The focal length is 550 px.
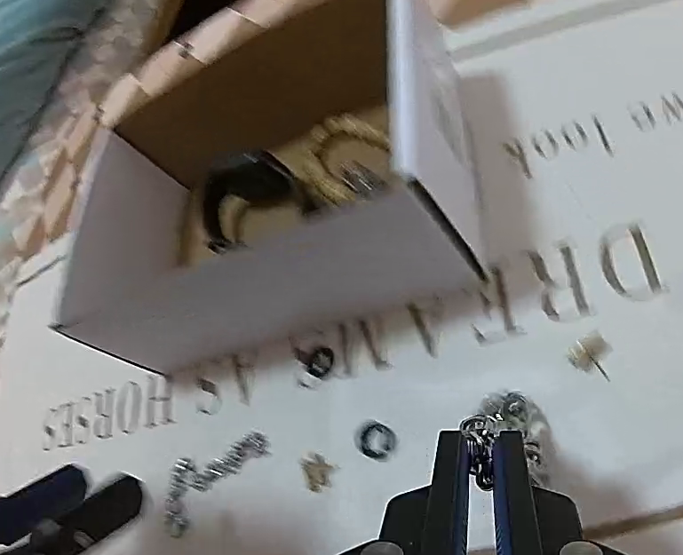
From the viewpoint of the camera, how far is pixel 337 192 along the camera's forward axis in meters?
0.251

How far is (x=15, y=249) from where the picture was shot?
0.471 meters

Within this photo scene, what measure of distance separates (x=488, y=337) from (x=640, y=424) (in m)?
0.062

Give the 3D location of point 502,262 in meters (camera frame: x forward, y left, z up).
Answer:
(0.198, -0.060, 0.006)

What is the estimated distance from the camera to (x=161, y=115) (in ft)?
0.896

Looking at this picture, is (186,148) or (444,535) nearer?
(444,535)

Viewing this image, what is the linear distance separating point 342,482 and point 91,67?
611 mm

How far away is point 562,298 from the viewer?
180mm

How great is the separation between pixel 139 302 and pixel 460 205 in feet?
0.407

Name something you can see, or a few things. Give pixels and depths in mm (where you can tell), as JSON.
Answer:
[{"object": "thicker silver chain", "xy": [519, 414]}, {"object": "small gold stud", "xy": [591, 351], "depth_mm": 167}]

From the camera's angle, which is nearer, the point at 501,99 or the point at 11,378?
the point at 501,99

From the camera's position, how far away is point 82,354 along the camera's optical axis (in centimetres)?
32.9

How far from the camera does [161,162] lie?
30.4 centimetres

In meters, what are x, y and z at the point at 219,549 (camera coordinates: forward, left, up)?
(0.215, 0.059, -0.115)

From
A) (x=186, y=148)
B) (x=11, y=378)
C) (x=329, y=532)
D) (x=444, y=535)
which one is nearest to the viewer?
(x=444, y=535)

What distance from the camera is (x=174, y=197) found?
0.314 meters

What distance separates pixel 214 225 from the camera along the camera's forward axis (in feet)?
0.886

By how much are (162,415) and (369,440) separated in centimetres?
12.3
